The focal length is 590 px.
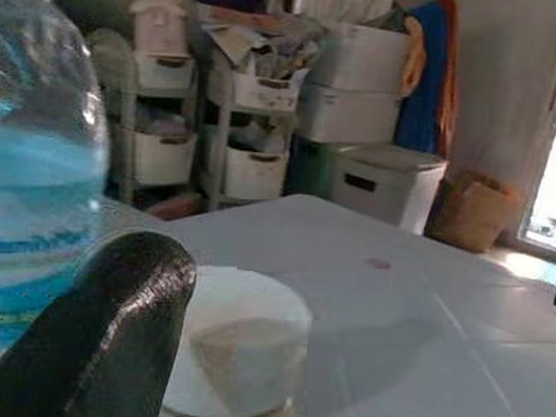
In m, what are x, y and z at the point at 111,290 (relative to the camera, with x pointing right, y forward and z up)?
(-0.021, 0.078, -0.011)

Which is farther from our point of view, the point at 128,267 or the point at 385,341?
the point at 385,341

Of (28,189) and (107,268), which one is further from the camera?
(28,189)

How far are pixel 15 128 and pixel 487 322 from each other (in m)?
0.436

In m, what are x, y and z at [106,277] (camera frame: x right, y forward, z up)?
(-0.023, 0.079, -0.009)

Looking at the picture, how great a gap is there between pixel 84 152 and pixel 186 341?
72mm

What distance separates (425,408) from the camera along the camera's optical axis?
354mm

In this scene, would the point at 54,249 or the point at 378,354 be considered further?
the point at 378,354

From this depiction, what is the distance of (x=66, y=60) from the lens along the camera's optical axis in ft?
0.535

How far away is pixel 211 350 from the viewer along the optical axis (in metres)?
0.116

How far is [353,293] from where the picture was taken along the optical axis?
506mm

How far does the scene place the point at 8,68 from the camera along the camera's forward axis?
15.4 centimetres

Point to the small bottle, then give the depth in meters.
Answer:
[223, 411], 0.119 meters

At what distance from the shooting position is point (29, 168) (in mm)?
155

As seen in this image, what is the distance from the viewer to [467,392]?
0.380 metres

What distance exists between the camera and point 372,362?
0.398 metres

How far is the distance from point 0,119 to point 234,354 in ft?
0.280
